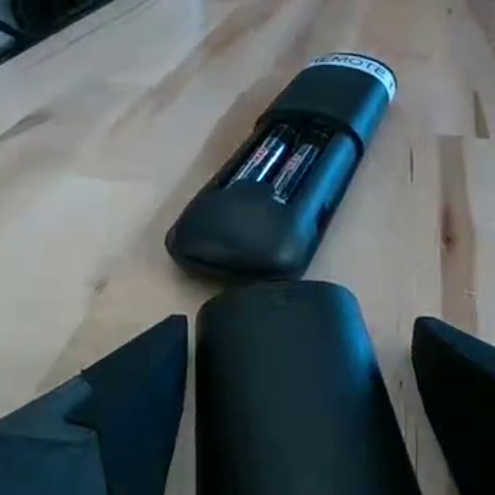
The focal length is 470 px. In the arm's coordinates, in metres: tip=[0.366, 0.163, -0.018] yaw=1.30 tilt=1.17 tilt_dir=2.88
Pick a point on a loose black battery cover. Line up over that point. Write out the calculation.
Loose black battery cover: at (289, 382)
Where the gripper would land: (314, 340)
Gap right in the picture ≈ -0.007 m
Gap up in the picture ≈ -0.017 m
Picture right, in the arm's axes = (cos(yaw), sin(yaw)) = (cos(1.30), sin(1.30)) = (0.267, 0.964)
Picture up, in the arm's axes = (-sin(yaw), cos(yaw)) = (-0.964, 0.267)
Move = gap right × picture right + gap up × picture up = -0.007 × (0.267, 0.964) + (-0.017) × (-0.964, 0.267) = (0.015, -0.011) m
Target = tip + move = (0.366, 0.163) + (0.015, -0.011) = (0.381, 0.152) m
Distance to move = √(0.015² + (-0.011)²) = 0.019 m
Lined up to begin with (within 0.02 m)? 0.019 < 0.02, so yes
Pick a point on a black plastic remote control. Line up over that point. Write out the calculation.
Black plastic remote control: at (289, 170)
Where the gripper would land: (314, 340)
Gap right in the picture ≈ -0.004 m
Gap up in the picture ≈ 0.055 m
Picture right, in the arm's axes = (cos(yaw), sin(yaw)) = (cos(1.30), sin(1.30)) = (0.267, 0.964)
Picture up, in the arm's axes = (-sin(yaw), cos(yaw)) = (-0.964, 0.267)
Move = gap right × picture right + gap up × picture up = -0.004 × (0.267, 0.964) + 0.055 × (-0.964, 0.267) = (-0.054, 0.011) m
Target = tip + move = (0.366, 0.163) + (-0.054, 0.011) = (0.312, 0.174) m
Distance to move = √((-0.054)² + 0.011²) = 0.055 m
Lined up to begin with (within 0.02 m)? 0.055 ≥ 0.02, so no
